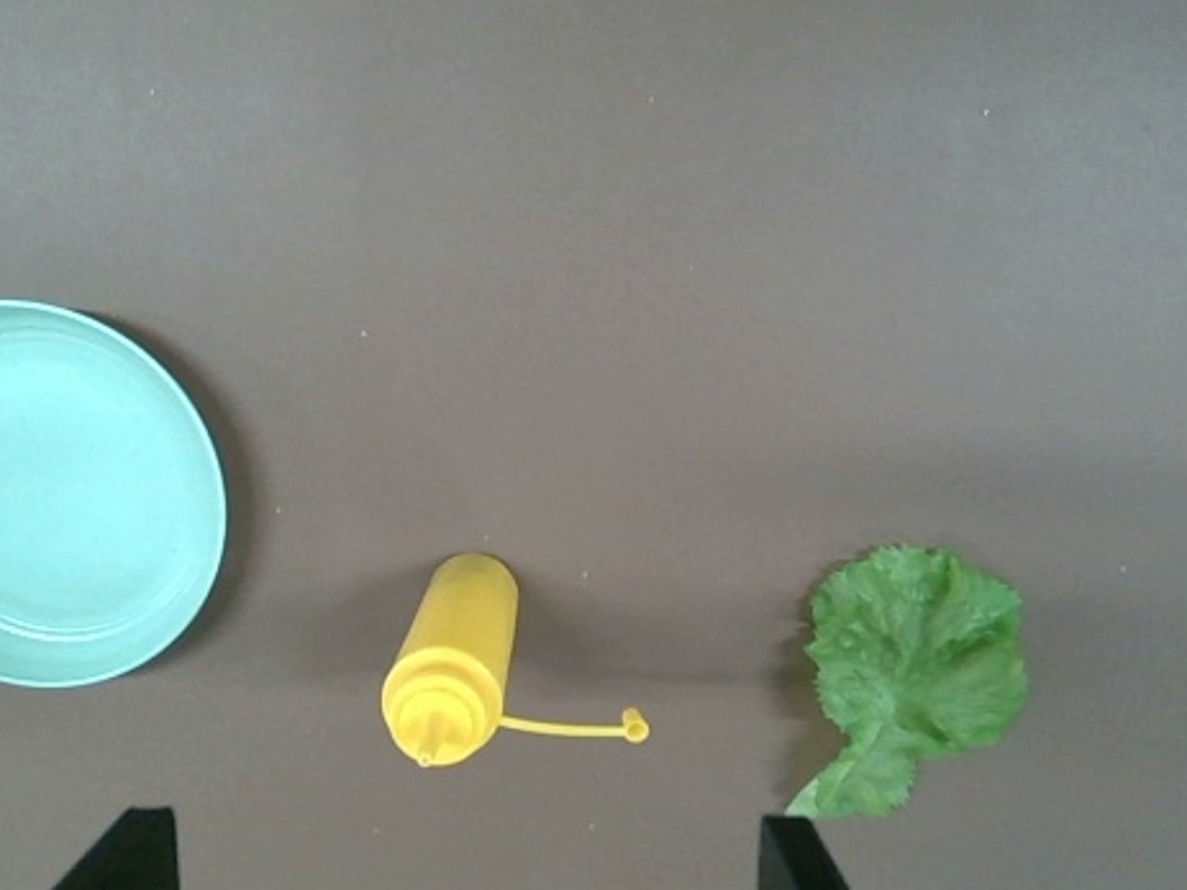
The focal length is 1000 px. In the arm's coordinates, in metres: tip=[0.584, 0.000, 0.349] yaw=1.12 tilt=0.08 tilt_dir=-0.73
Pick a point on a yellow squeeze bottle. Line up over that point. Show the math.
Yellow squeeze bottle: at (447, 678)
Going straight down, the gripper lands at: (527, 464)
Offset right in the image ~ -0.028 m
Offset up in the image ~ -0.055 m
Image right, in the arm's axes = (cos(yaw), sin(yaw)) = (cos(1.12), sin(1.12)) = (0.436, 0.900)
Image up, in the arm's axes = (-sin(yaw), cos(yaw)) = (-0.900, 0.436)
Move = offset right * image right + offset up * image up = -0.028 * (0.436, 0.900) + (-0.055) * (-0.900, 0.436) = (0.037, -0.049) m
Goal = tip + move = (0.584, 0.000) + (0.037, -0.049) = (0.621, -0.049) m
Length of the move = sqrt(0.037**2 + (-0.049)**2) = 0.061 m
Lined up to begin with (within 0.02 m)? 0.061 >= 0.02, so no
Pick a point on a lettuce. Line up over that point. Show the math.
Lettuce: at (913, 650)
Going straight down, the gripper lands at: (527, 464)
Offset right in the image ~ 0.199 m
Offset up in the image ~ -0.099 m
Image right, in the arm's axes = (cos(yaw), sin(yaw)) = (cos(1.12), sin(1.12)) = (0.436, 0.900)
Image up, in the arm's axes = (-sin(yaw), cos(yaw)) = (-0.900, 0.436)
Move = offset right * image right + offset up * image up = 0.199 * (0.436, 0.900) + (-0.099) * (-0.900, 0.436) = (0.176, 0.136) m
Goal = tip + move = (0.584, 0.000) + (0.176, 0.136) = (0.760, 0.136) m
Length of the move = sqrt(0.176**2 + 0.136**2) = 0.222 m
Lined up to begin with (within 0.02 m)? 0.222 >= 0.02, so no
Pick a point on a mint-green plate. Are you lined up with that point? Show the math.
Mint-green plate: at (26, 478)
Going straight down, the gripper lands at: (527, 464)
Offset right in the image ~ -0.257 m
Offset up in the image ~ -0.002 m
Image right, in the arm's axes = (cos(yaw), sin(yaw)) = (cos(1.12), sin(1.12)) = (0.436, 0.900)
Image up, in the arm's axes = (-sin(yaw), cos(yaw)) = (-0.900, 0.436)
Move = offset right * image right + offset up * image up = -0.257 * (0.436, 0.900) + (-0.002) * (-0.900, 0.436) = (-0.110, -0.232) m
Goal = tip + move = (0.584, 0.000) + (-0.110, -0.232) = (0.474, -0.232) m
Length of the move = sqrt((-0.110)**2 + (-0.232)**2) = 0.257 m
Lined up (within 0.02 m)? 0.257 >= 0.02, so no
